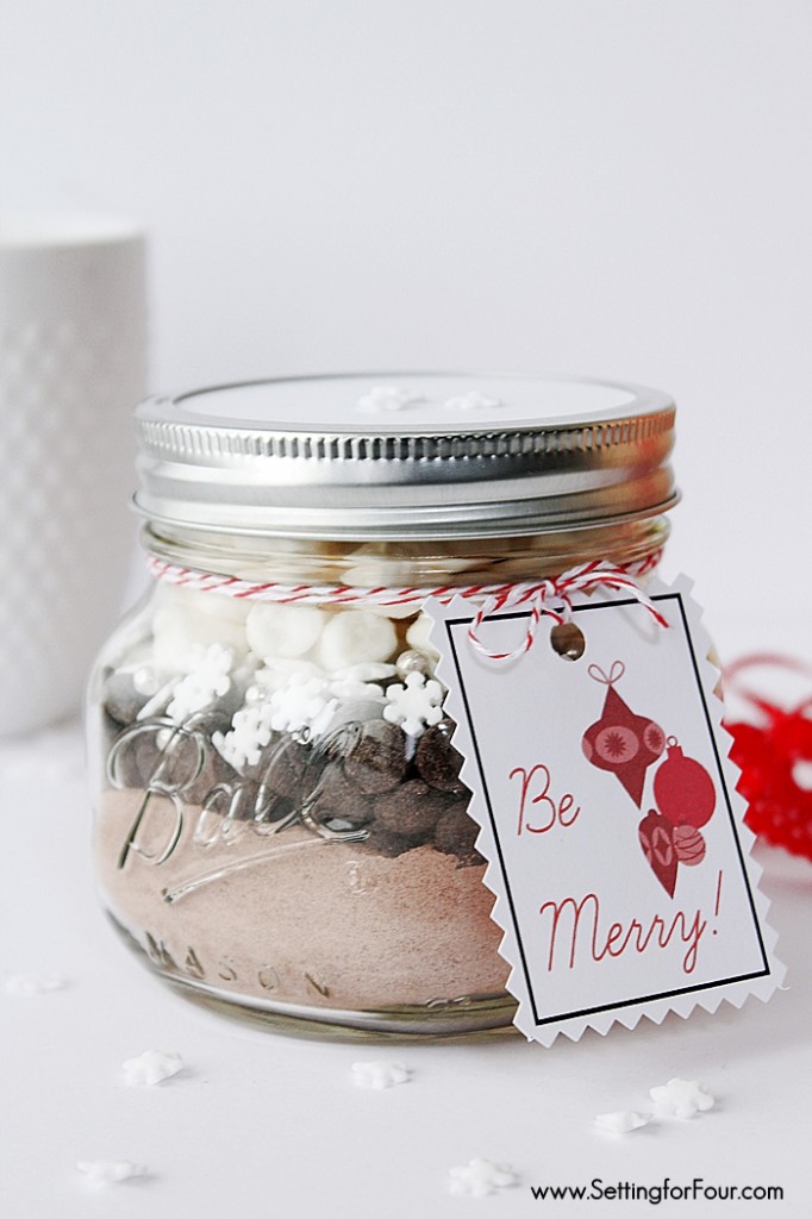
Ignore everything else; how wide is the gift tag?
A: 0.044 m
B: 0.022 m

A

If you measured the longest edge of the silver metal lid and of the white candy ball at pixel [283, 629], which would be greater?
A: the white candy ball
B: the silver metal lid

B

From end to end, how long is the glass mason jar at pixel [337, 676]?
A: 0.157 m
B: 0.110 m
C: 0.055 m
D: 0.078 m

B

How much distance separates the camera from the gift tag?
A: 0.386 m
B: 0.733 m
C: 1.390 m
D: 2.637 m

A

